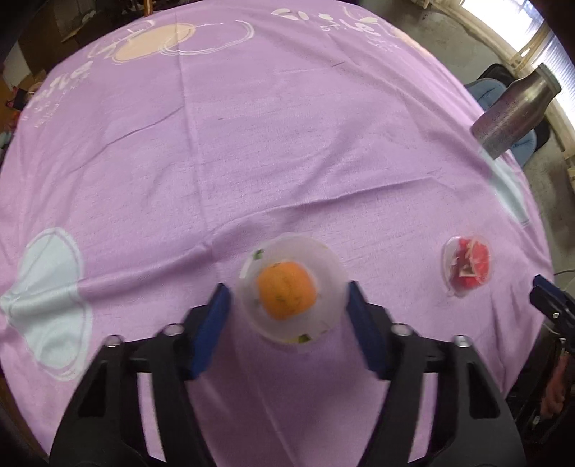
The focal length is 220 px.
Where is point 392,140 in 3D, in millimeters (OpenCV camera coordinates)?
(102, -88, 188)

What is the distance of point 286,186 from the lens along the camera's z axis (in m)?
0.155

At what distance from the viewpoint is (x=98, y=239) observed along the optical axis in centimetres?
12.1

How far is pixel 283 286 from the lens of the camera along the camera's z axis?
105 millimetres

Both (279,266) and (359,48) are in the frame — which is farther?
(359,48)

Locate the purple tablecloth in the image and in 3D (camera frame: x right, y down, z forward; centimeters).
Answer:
(287, 151), at (-0.1, -6.2, 16.5)

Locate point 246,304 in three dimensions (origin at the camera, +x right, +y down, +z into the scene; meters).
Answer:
(-0.021, 0.037, 0.106)

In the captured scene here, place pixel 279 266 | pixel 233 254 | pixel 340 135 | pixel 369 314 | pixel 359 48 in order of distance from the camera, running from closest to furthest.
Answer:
pixel 369 314 → pixel 279 266 → pixel 233 254 → pixel 340 135 → pixel 359 48

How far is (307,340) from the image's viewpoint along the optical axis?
3.92 inches

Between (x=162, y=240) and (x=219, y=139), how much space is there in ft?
0.293

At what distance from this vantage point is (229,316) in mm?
123

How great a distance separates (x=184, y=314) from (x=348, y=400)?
0.124 metres

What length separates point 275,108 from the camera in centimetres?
17.9

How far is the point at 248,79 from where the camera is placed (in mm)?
190

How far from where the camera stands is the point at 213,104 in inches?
6.78

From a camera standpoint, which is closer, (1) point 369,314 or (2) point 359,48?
(1) point 369,314

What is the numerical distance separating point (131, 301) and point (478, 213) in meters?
0.337

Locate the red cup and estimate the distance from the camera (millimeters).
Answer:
(467, 268), 136 millimeters

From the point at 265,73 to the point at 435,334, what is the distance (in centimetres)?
30.1
